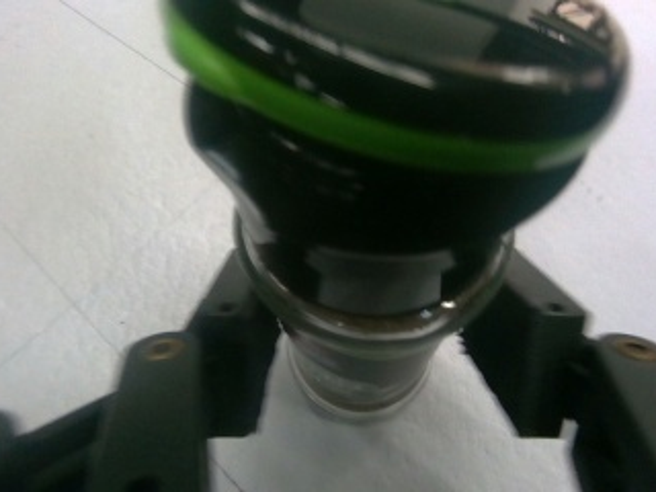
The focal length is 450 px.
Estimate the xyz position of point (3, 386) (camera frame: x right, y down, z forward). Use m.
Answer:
(-0.101, 0.044, 0.138)

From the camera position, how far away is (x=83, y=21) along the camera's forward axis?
22.5 cm

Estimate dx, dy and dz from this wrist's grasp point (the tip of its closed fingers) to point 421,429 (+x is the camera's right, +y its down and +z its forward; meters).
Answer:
(0.017, 0.046, 0.014)

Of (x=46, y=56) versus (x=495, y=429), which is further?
(x=46, y=56)

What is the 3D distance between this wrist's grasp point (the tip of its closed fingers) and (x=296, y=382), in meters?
0.045

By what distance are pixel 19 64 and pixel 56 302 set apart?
5.27 inches

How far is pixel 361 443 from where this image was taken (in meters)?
0.125

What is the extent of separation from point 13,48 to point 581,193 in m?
0.265

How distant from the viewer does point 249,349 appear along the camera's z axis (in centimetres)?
7.0

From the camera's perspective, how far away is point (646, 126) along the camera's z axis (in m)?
0.176

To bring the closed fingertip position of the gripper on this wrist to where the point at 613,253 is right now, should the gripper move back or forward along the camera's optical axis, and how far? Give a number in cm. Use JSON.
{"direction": "forward", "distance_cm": 3.8}

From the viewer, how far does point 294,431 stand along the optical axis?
0.419 ft

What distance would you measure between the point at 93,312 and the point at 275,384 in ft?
0.220

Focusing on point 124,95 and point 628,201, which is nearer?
point 628,201

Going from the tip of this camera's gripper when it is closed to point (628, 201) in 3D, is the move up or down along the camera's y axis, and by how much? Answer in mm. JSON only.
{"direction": "up", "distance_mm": 22}

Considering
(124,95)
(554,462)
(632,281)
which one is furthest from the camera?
(124,95)

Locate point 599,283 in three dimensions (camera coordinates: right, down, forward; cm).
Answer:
(8.9, 1.2, 14.5)

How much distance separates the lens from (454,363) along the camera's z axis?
135 millimetres

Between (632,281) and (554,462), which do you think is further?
(632,281)

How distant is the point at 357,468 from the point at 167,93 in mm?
168

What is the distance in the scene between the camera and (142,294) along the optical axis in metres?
0.151

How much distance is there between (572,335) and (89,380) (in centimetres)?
13.5

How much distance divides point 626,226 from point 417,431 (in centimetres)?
10.3

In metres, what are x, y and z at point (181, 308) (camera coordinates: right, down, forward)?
(-0.048, 0.021, 0.147)

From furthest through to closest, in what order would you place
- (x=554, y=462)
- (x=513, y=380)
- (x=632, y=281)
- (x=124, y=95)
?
(x=124, y=95) > (x=632, y=281) > (x=554, y=462) > (x=513, y=380)

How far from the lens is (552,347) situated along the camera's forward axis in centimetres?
6.9

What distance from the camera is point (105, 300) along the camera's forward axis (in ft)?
0.493
